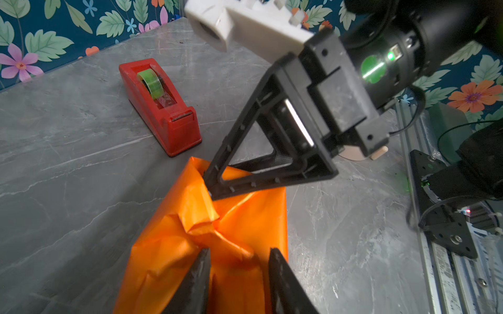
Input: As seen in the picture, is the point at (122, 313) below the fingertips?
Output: Yes.
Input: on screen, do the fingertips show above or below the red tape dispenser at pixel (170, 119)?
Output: The fingertips appear below the red tape dispenser at pixel (170, 119) in the shot.
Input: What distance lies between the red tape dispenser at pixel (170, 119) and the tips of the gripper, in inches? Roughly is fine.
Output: My estimate: 8 inches.
